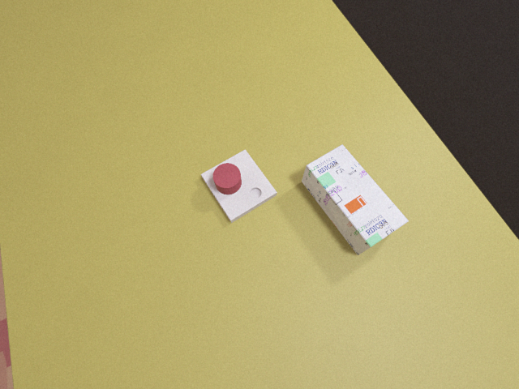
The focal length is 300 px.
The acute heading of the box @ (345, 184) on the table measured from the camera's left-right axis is 58 deg.
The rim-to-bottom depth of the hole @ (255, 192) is 0.4 centimeters.
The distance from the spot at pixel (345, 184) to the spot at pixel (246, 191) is 10.7 centimeters.
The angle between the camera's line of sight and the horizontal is 67 deg.
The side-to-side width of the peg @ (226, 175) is 3.0 centimeters.
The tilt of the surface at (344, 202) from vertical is 90 deg.
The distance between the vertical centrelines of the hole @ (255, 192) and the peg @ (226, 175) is 3.4 centimeters.
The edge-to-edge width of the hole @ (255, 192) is 1.4 centimeters.
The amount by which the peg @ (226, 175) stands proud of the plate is 1.9 centimeters.
